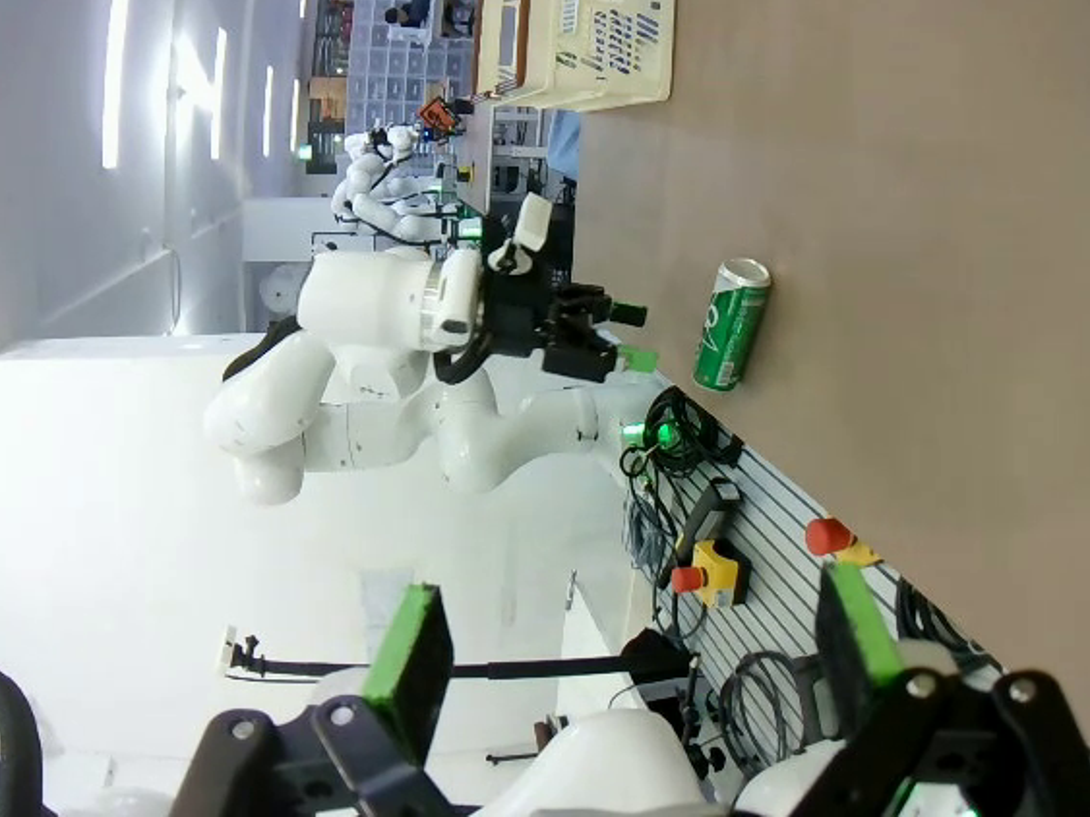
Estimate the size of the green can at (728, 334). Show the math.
Real size ≈ 14.1 cm
Edges: (713, 390), (749, 259)
Size in the image = √((749 − 713)² + (390 − 259)²) = 136 px
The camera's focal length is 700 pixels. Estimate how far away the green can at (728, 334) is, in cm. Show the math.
Depth = focal length × real size / size in the image = 700 × 14.1 / 136 = 72.6 cm
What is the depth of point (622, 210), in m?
1.05
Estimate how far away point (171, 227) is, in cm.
374.0
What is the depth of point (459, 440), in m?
1.07
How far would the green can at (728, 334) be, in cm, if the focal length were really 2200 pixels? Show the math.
Depth = focal length × real size / size in the image = 2200 × 14.1 / 136 = 228.1 cm
